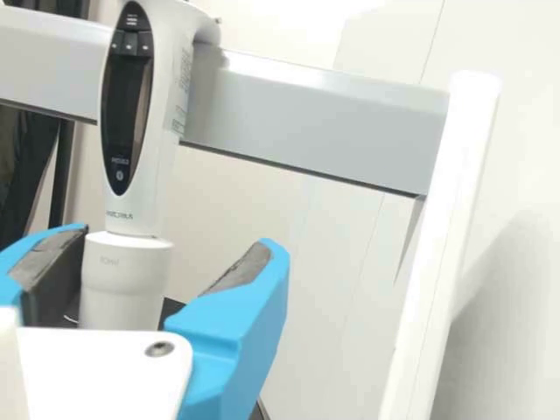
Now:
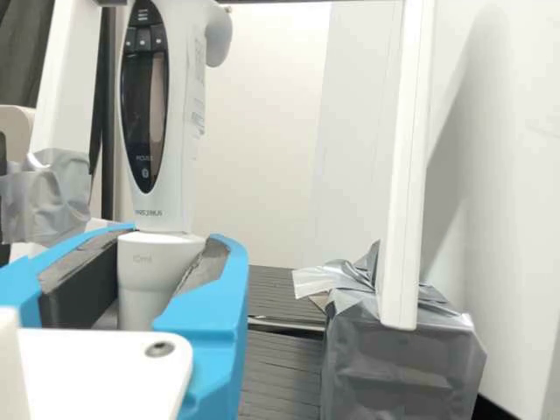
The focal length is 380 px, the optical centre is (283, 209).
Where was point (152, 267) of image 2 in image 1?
moved
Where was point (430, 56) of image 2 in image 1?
[444, 338]
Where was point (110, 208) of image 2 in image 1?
[61, 214]
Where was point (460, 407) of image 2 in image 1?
out of view
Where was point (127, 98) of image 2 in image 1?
on the gripper
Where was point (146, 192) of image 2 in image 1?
moved
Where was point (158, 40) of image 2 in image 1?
moved
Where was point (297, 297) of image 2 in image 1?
out of view
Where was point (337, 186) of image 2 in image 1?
[305, 304]
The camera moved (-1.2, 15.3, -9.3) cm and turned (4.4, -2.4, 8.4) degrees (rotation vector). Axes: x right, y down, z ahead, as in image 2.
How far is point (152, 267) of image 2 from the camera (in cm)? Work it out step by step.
In image 1: it moved, so can't triangulate
Estimated depth ≈ 11.8 cm
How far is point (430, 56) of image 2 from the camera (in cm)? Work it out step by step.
In image 1: (444, 338)
Lens distortion: small
Corrected for the turn = (444, 338) rotated by (-4.4, 2.4, -8.4) degrees = (488, 347)
Shift in y = 347 - 56 = 291 px
Pixels from centre = 347 - 209 = 138 px
Depth = (focal length · move down - pixels from centre · move ahead) / shift = (380 · 15.3 - 138 · (-9.3)) / 291 = (5814 - (-1283.4)) / 291 = 7097.4 / 291 = 24.4 cm
